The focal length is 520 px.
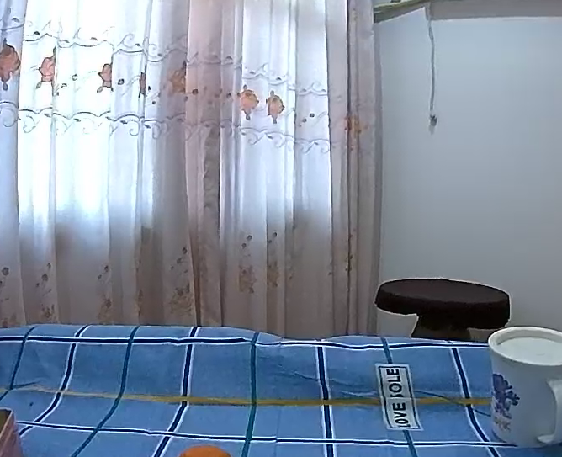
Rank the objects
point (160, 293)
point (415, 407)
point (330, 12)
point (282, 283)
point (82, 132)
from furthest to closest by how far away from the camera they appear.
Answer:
point (330, 12)
point (282, 283)
point (160, 293)
point (82, 132)
point (415, 407)

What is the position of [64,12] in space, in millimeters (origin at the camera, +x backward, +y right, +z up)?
(-1342, -627, 669)

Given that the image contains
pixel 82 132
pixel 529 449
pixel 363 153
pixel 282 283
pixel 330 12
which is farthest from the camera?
pixel 363 153

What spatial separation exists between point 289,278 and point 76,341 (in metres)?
1.691

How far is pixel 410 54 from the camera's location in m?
2.713

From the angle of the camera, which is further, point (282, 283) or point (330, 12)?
point (330, 12)

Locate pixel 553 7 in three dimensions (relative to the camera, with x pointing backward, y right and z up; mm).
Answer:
(-2247, 1350, 1230)

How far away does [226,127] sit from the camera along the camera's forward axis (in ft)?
6.099

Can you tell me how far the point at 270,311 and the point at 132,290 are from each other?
0.699 metres

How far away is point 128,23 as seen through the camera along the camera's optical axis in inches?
59.85

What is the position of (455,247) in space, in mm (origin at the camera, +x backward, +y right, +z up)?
(-2598, 906, -74)

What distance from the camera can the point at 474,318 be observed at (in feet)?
6.736

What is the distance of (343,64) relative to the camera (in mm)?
2476

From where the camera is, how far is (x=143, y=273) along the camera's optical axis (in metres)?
1.634

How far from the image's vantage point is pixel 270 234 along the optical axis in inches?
83.25

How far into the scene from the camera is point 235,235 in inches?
76.20

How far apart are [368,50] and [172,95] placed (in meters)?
1.349

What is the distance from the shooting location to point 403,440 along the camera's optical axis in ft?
1.476

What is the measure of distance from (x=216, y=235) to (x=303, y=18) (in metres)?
1.140

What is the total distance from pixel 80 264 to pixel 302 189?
1.161 m

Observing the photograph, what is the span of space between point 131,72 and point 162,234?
21.17 inches

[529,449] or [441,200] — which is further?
[441,200]

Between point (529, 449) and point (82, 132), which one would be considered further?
point (82, 132)
